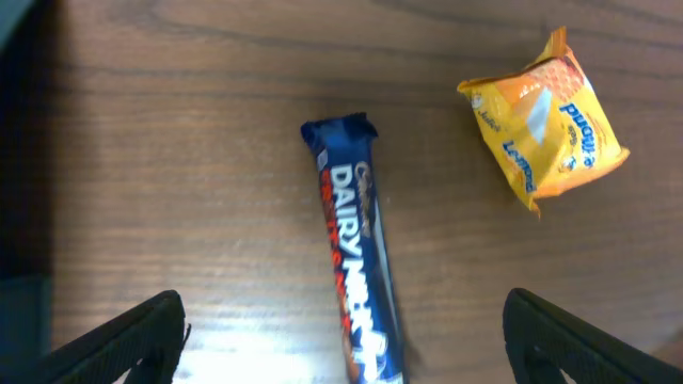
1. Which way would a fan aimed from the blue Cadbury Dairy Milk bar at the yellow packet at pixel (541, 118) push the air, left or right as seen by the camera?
Right
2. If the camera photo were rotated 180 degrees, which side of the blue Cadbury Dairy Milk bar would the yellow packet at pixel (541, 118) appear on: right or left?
Left
